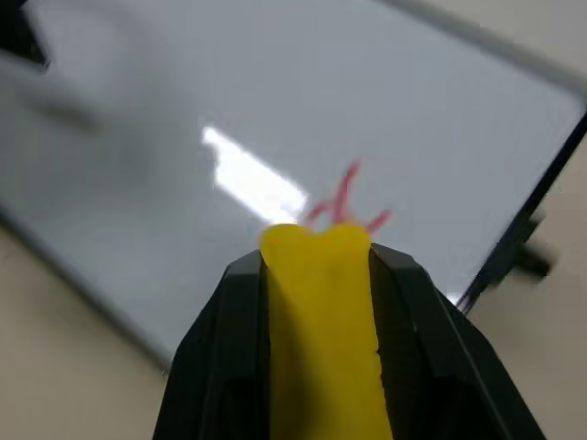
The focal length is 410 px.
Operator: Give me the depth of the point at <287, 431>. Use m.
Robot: Close to 0.077 m.
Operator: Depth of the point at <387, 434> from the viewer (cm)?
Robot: I'd say 7.8 cm.
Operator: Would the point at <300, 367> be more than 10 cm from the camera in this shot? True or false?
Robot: False.
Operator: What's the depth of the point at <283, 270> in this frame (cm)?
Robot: The depth is 9.1 cm.
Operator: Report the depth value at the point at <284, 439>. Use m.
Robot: That's 0.077 m.
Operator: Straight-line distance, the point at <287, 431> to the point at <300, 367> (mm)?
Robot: Best guess: 12 mm.
